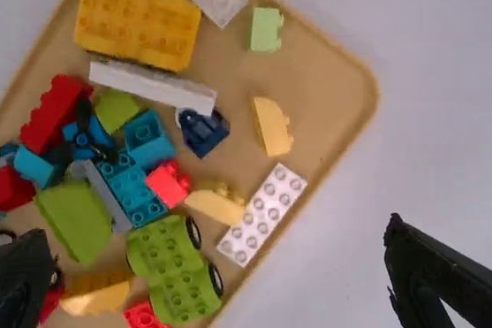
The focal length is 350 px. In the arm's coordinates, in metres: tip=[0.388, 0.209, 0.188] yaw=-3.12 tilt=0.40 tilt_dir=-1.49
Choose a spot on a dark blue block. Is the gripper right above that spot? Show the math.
Dark blue block: pixel (202, 131)
Going straight down, the gripper lands at: (224, 144)
Gap right in the image ~ -0.017 m
Gap up in the image ~ 0.014 m
Image right, in the arm's axes = (cos(yaw), sin(yaw)) = (cos(-3.12), sin(-3.12)) = (-1.000, -0.022)
Image up, in the arm's axes = (-sin(yaw), cos(yaw)) = (0.022, -1.000)
Move = gap right * image right + gap up * image up = -0.017 * (-1.000, -0.022) + 0.014 * (0.022, -1.000) = (0.017, -0.014) m
Target = tip + move = (0.388, 0.209) + (0.017, -0.014) = (0.405, 0.195) m
Distance to move = sqrt(0.017**2 + (-0.014)**2) = 0.022 m
Lined up (within 0.02 m)? 0.022 >= 0.02, so no
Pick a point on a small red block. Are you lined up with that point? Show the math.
Small red block: pixel (168, 182)
Going straight down, the gripper lands at: (224, 144)
Gap right in the image ~ -0.046 m
Gap up in the image ~ -0.027 m
Image right, in the arm's axes = (cos(yaw), sin(yaw)) = (cos(-3.12), sin(-3.12)) = (-1.000, -0.022)
Image up, in the arm's axes = (-sin(yaw), cos(yaw)) = (0.022, -1.000)
Move = gap right * image right + gap up * image up = -0.046 * (-1.000, -0.022) + (-0.027) * (0.022, -1.000) = (0.045, 0.028) m
Target = tip + move = (0.388, 0.209) + (0.045, 0.028) = (0.433, 0.237) m
Distance to move = sqrt(0.045**2 + 0.028**2) = 0.053 m
Lined up (within 0.02 m)? 0.053 >= 0.02, so no
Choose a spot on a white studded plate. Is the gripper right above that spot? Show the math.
White studded plate: pixel (262, 213)
Going straight down, the gripper lands at: (224, 144)
Gap right in the image ~ 0.034 m
Gap up in the image ~ -0.061 m
Image right, in the arm's axes = (cos(yaw), sin(yaw)) = (cos(-3.12), sin(-3.12)) = (-1.000, -0.022)
Image up, in the arm's axes = (-sin(yaw), cos(yaw)) = (0.022, -1.000)
Move = gap right * image right + gap up * image up = 0.034 * (-1.000, -0.022) + (-0.061) * (0.022, -1.000) = (-0.035, 0.060) m
Target = tip + move = (0.388, 0.209) + (-0.035, 0.060) = (0.353, 0.269) m
Distance to move = sqrt((-0.035)**2 + 0.060**2) = 0.069 m
Lined up (within 0.02 m)? 0.069 >= 0.02, so no
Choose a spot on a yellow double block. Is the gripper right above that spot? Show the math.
Yellow double block: pixel (139, 23)
Going straight down, the gripper lands at: (224, 144)
Gap right in the image ~ -0.068 m
Gap up in the image ~ 0.100 m
Image right, in the arm's axes = (cos(yaw), sin(yaw)) = (cos(-3.12), sin(-3.12)) = (-1.000, -0.022)
Image up, in the arm's axes = (-sin(yaw), cos(yaw)) = (0.022, -1.000)
Move = gap right * image right + gap up * image up = -0.068 * (-1.000, -0.022) + 0.100 * (0.022, -1.000) = (0.070, -0.099) m
Target = tip + move = (0.388, 0.209) + (0.070, -0.099) = (0.458, 0.110) m
Distance to move = sqrt(0.070**2 + (-0.099)**2) = 0.121 m
Lined up (within 0.02 m)? 0.121 >= 0.02, so no
